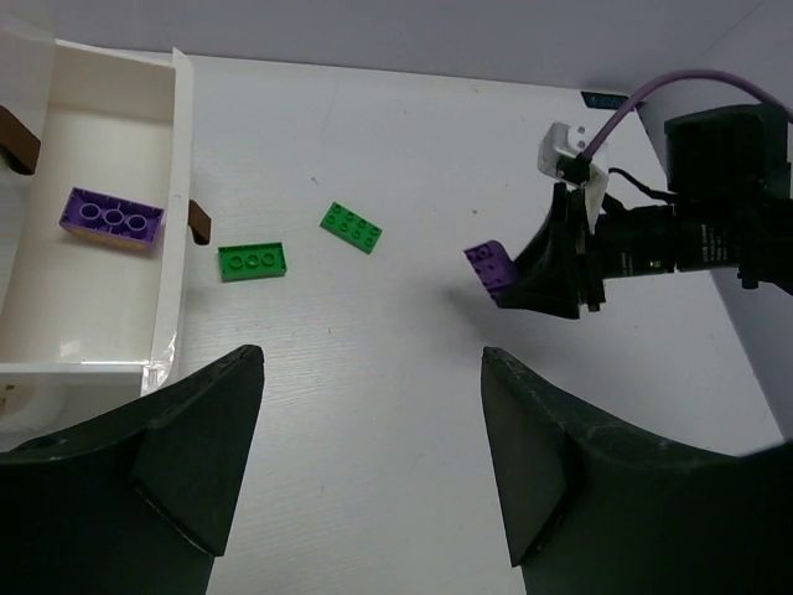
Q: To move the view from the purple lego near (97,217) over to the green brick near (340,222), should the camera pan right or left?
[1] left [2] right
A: [2]
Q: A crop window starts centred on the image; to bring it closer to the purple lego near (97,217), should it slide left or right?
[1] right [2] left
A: [2]
